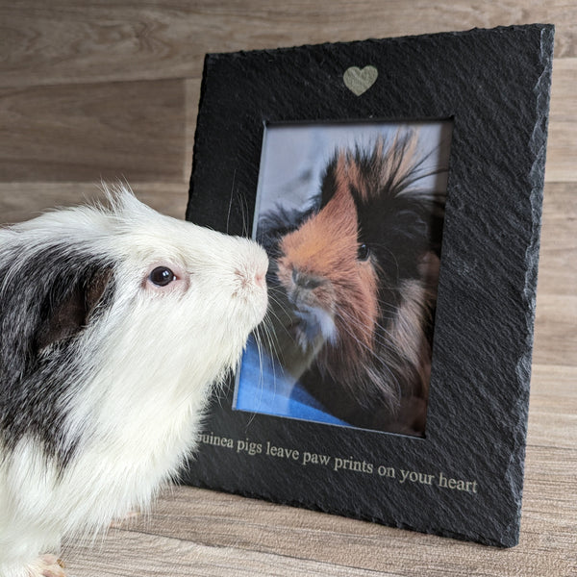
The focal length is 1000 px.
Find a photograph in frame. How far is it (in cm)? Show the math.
Pixel: (463, 236)
Edges: (386, 39), (386, 524)
Size in the image = 524 - 39 = 485 px
Physical size ≈ 21.6 cm
Depth = focal length * physical size / size in the image = 1000 * 21.6 / 485 = 44.5 cm
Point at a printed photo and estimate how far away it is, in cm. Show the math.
Pixel: (349, 274)
Edges: (335, 424), (363, 124)
Size in the image = sqrt((363 - 335)^2 + (424 - 124)^2) = 301 px
Physical size ≈ 13.9 cm
Depth = focal length * physical size / size in the image = 1000 * 13.9 / 301 = 46.2 cm
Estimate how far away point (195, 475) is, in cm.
47.3
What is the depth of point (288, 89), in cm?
47.2
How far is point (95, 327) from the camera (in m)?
0.388
